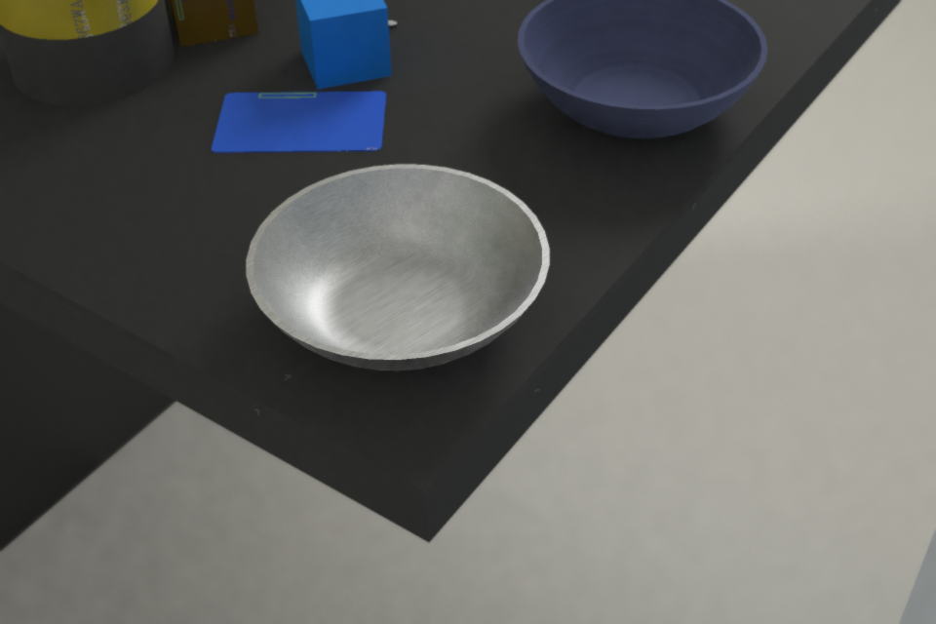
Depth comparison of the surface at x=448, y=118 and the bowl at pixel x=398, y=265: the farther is the surface at x=448, y=118.
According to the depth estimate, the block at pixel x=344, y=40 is 0.66 meters from the camera.
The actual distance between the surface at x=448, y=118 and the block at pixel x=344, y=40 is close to 0.07 meters.
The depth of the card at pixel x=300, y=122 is 0.65 meters.
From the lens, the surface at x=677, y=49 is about 0.68 meters away.
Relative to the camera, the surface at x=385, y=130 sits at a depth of 0.65 meters.
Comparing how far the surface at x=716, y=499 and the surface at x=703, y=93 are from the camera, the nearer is the surface at x=703, y=93.
